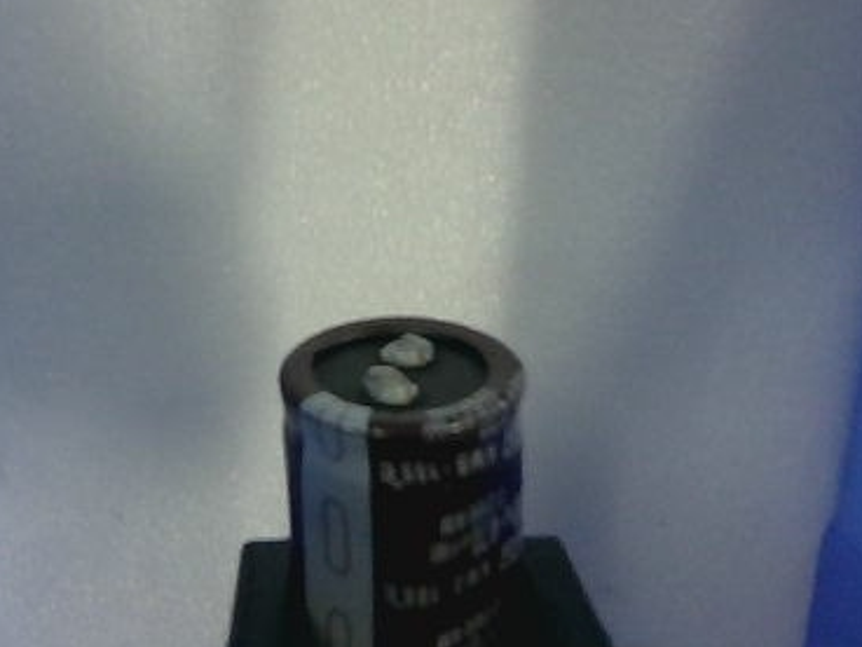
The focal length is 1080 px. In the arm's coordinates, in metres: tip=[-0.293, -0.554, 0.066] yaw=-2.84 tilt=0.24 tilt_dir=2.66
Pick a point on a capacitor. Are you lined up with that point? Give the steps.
Capacitor: at (399, 404)
Where the gripper would land: (401, 604)
Error right in the picture ≈ -0.004 m
Error up in the picture ≈ 0.039 m
Picture right, in the arm's axes = (cos(yaw), sin(yaw)) = (cos(-2.84), sin(-2.84)) = (-0.955, -0.297)
Picture up, in the arm's axes = (-sin(yaw), cos(yaw)) = (0.297, -0.955)
Move = error right × picture right + error up × picture up = -0.004 × (-0.955, -0.297) + 0.039 × (0.297, -0.955) = (0.015, -0.036) m
New position = tip + move = (-0.293, -0.554) + (0.015, -0.036) = (-0.278, -0.590) m
Length of the move = √(0.015² + (-0.036)²) = 0.039 m
Lined up (within 0.02 m)? 0.039 ≥ 0.02, so no
